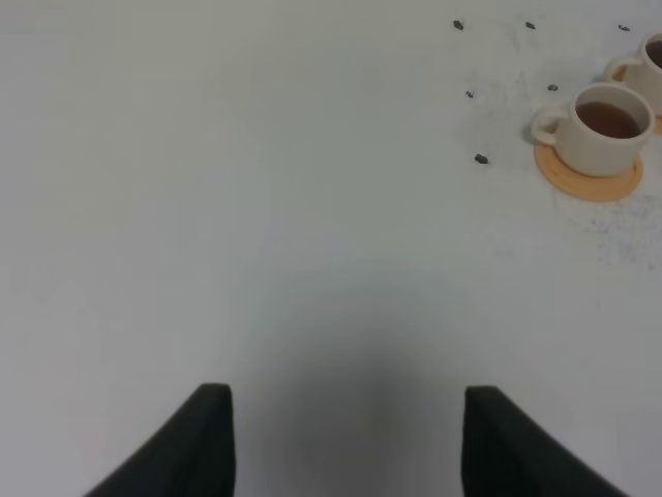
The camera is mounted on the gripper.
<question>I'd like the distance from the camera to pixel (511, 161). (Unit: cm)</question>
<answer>43.9 centimetres.</answer>
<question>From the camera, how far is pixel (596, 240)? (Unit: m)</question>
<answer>0.407 metres.</answer>
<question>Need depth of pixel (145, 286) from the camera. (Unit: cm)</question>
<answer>36.8 centimetres.</answer>
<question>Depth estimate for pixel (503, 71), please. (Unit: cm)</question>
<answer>48.7 centimetres.</answer>
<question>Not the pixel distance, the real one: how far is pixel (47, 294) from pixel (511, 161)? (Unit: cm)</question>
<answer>31.0 centimetres.</answer>
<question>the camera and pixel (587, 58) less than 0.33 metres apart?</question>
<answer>No.</answer>
